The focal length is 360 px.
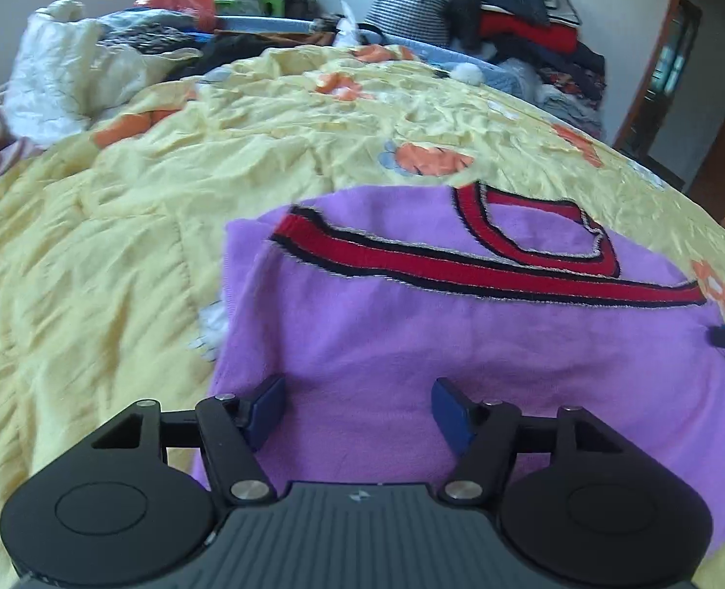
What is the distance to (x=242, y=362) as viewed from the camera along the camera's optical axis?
0.152 m

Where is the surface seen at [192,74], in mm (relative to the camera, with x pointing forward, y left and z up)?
(445, 263, 343)

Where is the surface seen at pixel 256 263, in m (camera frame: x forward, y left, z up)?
(0.187, 0.056, 0.017)

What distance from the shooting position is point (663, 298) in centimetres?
24.9

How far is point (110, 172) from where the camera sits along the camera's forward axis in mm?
238

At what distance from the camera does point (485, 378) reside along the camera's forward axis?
17.3 cm

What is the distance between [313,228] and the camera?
0.206 metres

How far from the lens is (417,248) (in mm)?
225

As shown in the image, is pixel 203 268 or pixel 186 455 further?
pixel 203 268

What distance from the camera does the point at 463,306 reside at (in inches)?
7.94

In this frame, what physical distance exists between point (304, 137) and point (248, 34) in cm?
44.0

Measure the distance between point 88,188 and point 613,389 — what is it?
40.1cm

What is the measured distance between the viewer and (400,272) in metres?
0.208

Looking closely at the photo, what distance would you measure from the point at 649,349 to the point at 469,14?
1.853m

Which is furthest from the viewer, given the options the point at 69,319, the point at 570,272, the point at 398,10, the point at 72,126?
the point at 398,10

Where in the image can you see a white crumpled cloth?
(60, 70)

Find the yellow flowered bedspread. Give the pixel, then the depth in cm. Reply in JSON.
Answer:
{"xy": [119, 265], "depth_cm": 18.6}

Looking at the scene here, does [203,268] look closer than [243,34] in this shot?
Yes

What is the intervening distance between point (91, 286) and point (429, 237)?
8.63 inches
